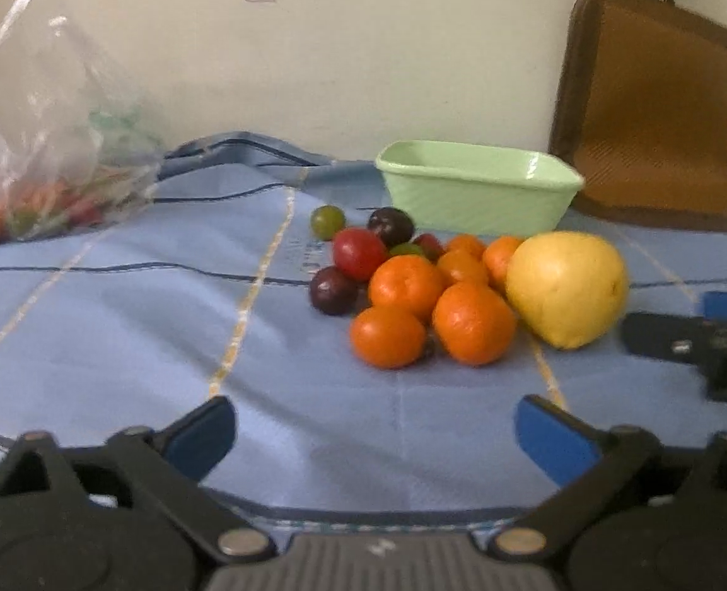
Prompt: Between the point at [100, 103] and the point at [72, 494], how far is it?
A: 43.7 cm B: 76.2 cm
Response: A

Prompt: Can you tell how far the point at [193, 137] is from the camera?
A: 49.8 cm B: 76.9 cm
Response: A

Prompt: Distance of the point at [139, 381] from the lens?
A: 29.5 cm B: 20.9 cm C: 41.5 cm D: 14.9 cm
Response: B

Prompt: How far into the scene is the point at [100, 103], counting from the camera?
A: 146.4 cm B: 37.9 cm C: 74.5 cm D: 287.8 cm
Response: B

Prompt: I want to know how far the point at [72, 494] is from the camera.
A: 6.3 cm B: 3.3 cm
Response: A

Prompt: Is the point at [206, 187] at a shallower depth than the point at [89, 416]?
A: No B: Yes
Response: A

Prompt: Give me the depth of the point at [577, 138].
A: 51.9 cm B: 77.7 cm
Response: A

